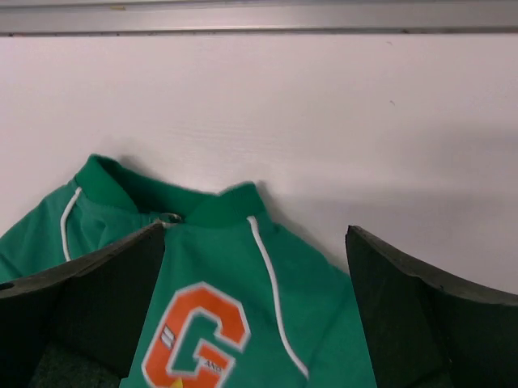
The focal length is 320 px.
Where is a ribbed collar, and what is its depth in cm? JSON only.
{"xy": [110, 185], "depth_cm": 25.9}
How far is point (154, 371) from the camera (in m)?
0.255
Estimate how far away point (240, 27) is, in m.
0.281
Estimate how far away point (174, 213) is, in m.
0.279
